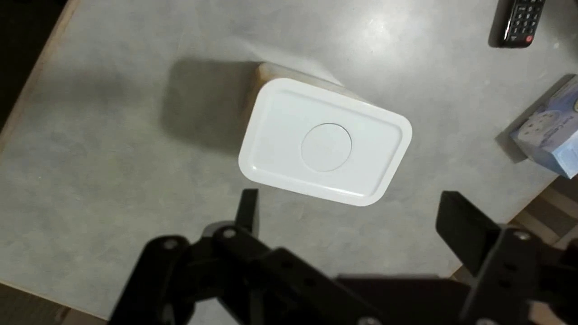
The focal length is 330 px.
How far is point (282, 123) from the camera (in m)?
0.303
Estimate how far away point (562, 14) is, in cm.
47.6
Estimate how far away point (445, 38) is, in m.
0.463
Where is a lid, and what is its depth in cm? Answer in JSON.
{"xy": [326, 147], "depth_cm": 31.9}
